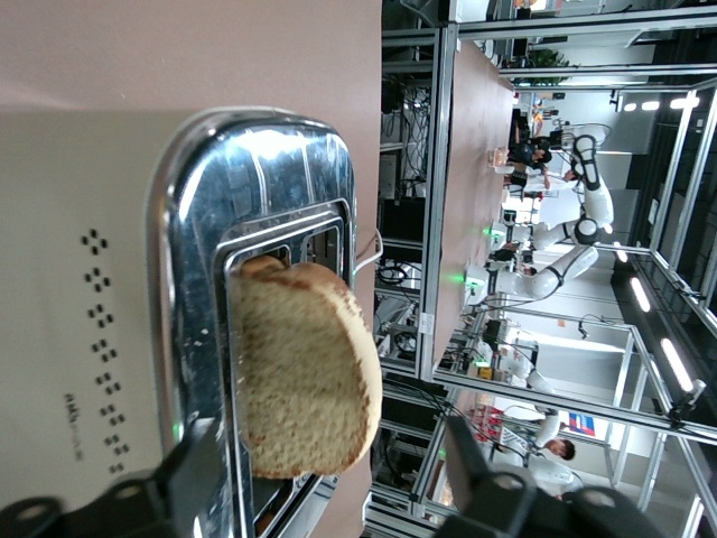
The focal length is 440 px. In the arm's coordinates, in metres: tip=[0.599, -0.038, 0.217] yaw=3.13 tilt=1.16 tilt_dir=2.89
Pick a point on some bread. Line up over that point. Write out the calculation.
Bread: pixel (305, 378)
Spot straight below the gripper: (244, 402)
Gap right in the picture: about 0.016 m
Gap up in the picture: about 0.007 m
Picture right, in the arm's axes = (cos(yaw), sin(yaw)) = (cos(3.13), sin(3.13)) = (-1.000, 0.012)
Picture up, in the arm's axes = (-sin(yaw), cos(yaw)) = (-0.012, -1.000)
Move = gap right * picture right + gap up * picture up = 0.016 * (-1.000, 0.012) + 0.007 * (-0.012, -1.000) = (-0.016, -0.007) m
Goal = tip + move = (0.599, -0.038) + (-0.016, -0.007) = (0.583, -0.045) m
Distance to move = sqrt((-0.016)^2 + (-0.007)^2) = 0.017 m
Already lined up (within 0.02 m)? 0.017 < 0.02, so yes
